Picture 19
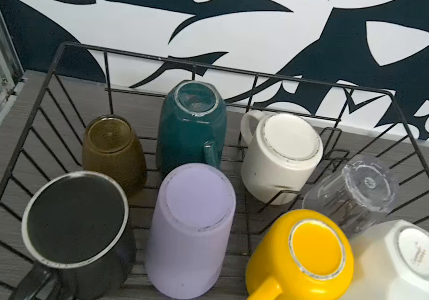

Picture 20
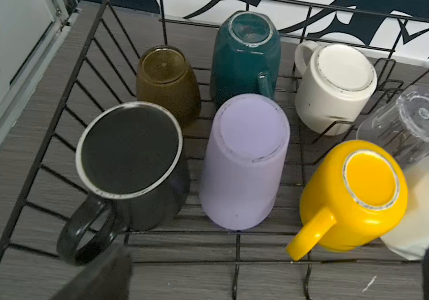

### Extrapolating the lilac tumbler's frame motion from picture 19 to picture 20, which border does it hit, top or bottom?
top

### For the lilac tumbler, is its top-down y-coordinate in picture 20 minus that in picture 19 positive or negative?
negative

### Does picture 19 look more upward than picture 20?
yes

